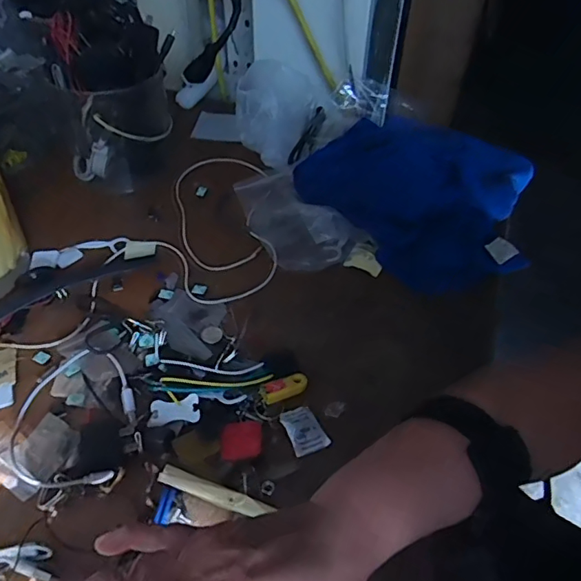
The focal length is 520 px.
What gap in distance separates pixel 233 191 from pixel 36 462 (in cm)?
34.7

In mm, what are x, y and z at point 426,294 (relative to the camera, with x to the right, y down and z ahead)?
(131, 4, 502)

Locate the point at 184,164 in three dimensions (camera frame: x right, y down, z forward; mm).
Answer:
(-134, -158, 656)

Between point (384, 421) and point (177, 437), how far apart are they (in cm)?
16.1

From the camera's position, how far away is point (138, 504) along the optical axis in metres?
0.370

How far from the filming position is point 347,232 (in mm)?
561

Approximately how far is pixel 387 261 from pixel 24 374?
13.63 inches

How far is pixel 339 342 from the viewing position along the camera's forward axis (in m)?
0.470

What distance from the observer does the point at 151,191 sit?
0.608 metres

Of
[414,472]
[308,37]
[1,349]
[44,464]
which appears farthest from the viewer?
[308,37]

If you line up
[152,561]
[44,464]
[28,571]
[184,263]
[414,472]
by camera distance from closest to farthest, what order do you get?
[152,561] < [414,472] < [28,571] < [44,464] < [184,263]

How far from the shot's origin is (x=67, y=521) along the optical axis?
0.360 metres

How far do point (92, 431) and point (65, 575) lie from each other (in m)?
0.092

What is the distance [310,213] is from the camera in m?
0.527

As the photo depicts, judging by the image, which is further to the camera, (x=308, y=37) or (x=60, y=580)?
(x=308, y=37)

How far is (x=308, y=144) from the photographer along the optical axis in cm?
63.0

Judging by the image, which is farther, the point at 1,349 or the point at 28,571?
the point at 1,349

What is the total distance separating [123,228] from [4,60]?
30.5 cm

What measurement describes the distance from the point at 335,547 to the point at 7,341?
0.350 metres

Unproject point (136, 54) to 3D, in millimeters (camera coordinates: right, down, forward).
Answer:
(-163, -250, 552)

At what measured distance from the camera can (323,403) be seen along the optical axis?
0.424 metres

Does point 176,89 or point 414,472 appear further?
point 176,89

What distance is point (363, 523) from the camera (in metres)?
0.266
